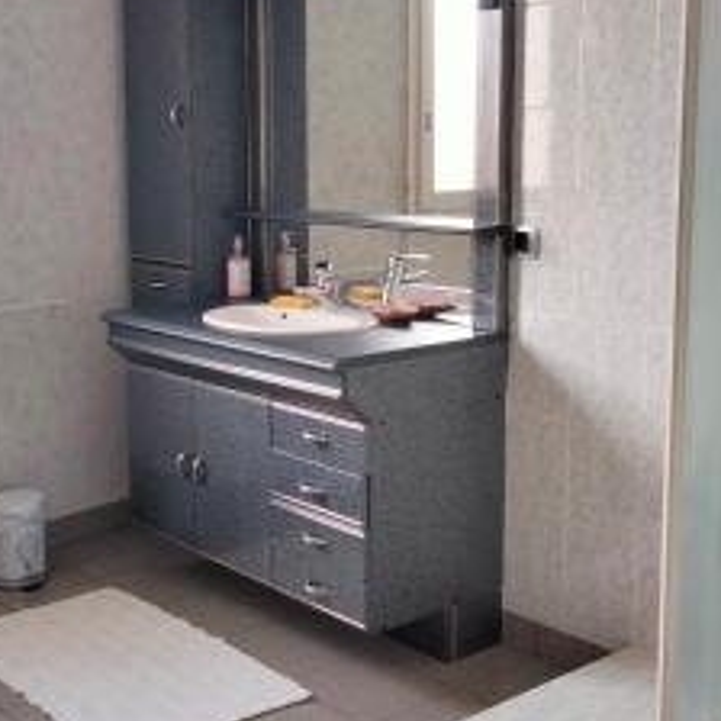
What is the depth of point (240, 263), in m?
3.59
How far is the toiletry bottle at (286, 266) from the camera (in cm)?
354.7
